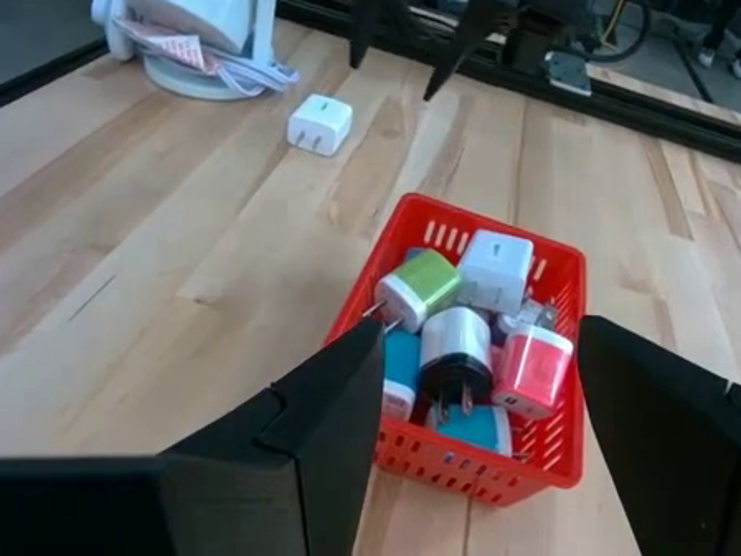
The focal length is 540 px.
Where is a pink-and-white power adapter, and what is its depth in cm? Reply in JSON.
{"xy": [532, 365], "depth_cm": 24.3}
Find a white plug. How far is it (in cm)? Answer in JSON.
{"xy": [322, 117], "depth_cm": 41.8}
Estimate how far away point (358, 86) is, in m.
0.536
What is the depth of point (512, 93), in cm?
61.9
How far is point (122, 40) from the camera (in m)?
0.432
